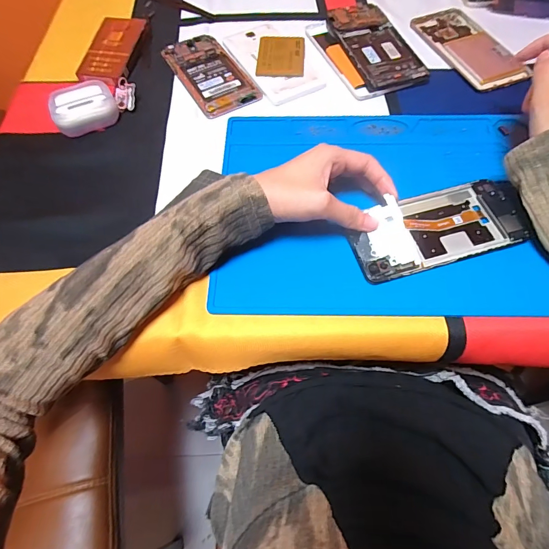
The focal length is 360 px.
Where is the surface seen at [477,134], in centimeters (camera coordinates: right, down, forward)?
(20.7, -14.3, 37.0)

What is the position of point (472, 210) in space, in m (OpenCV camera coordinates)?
(0.178, -0.057, 0.327)

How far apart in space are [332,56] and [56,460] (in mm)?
671

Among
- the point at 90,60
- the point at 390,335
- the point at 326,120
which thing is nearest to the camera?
the point at 390,335

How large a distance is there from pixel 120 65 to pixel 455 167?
15.36 inches

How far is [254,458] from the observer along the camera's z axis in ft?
1.054

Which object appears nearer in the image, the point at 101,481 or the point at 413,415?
the point at 413,415

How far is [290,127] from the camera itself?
38.5 cm

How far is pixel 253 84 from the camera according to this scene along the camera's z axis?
1.360ft

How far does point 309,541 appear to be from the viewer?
0.255 meters

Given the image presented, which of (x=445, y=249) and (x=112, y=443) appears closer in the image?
(x=445, y=249)

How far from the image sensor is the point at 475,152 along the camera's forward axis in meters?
0.358

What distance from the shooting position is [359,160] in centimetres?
30.5

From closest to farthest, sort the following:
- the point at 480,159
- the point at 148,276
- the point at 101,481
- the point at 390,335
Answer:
the point at 148,276, the point at 390,335, the point at 480,159, the point at 101,481

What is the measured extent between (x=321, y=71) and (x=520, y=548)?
483 mm

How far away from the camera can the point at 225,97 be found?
0.408 m

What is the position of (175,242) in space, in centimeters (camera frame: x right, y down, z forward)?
(-7.2, -2.3, 26.2)

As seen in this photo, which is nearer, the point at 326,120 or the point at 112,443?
the point at 326,120

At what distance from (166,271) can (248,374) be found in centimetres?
18.7

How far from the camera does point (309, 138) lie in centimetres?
38.2

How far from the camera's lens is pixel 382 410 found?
1.005 ft

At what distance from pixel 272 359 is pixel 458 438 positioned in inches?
6.44
